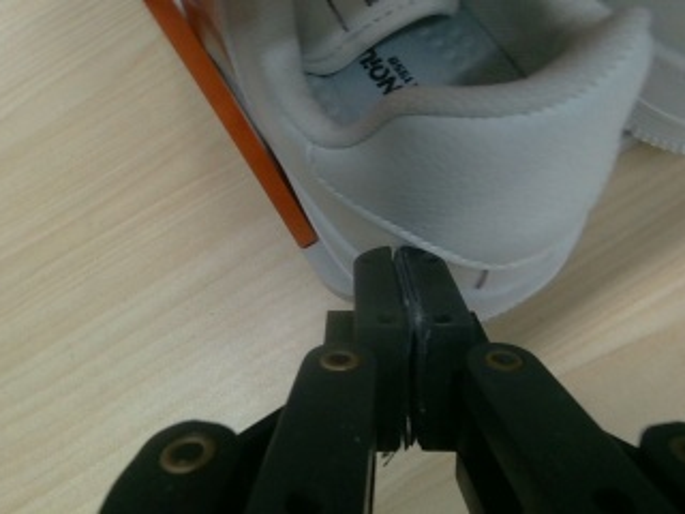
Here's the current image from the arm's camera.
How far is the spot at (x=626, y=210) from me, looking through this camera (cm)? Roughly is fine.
18 cm

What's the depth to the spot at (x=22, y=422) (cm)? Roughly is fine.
18 cm

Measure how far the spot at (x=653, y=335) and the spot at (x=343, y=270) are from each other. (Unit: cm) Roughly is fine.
11 cm

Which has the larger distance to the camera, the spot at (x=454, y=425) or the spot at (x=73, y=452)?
the spot at (x=73, y=452)

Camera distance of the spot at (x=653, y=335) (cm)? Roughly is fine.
16 cm

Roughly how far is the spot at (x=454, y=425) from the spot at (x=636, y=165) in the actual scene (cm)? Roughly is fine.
16 cm

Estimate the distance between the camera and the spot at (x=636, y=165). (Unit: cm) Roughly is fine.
18 cm

